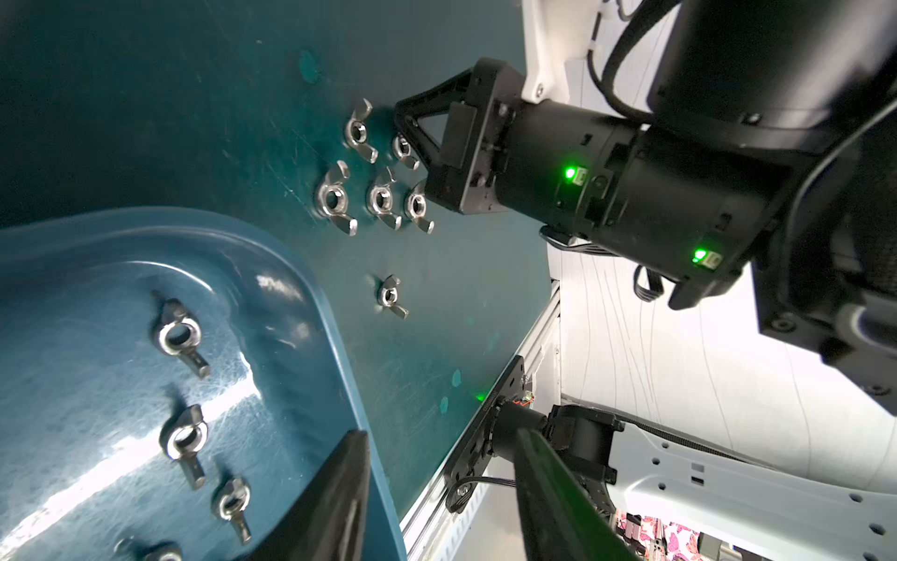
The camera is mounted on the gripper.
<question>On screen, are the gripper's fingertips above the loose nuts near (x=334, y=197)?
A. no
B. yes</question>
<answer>A. no</answer>
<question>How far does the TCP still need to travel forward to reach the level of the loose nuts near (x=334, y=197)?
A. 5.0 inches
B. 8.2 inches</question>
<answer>A. 5.0 inches</answer>
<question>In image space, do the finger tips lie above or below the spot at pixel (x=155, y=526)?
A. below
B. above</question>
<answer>B. above</answer>
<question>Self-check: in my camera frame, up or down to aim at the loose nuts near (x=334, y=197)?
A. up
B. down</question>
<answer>A. up</answer>
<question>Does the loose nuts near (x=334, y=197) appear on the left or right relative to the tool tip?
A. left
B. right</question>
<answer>A. left</answer>
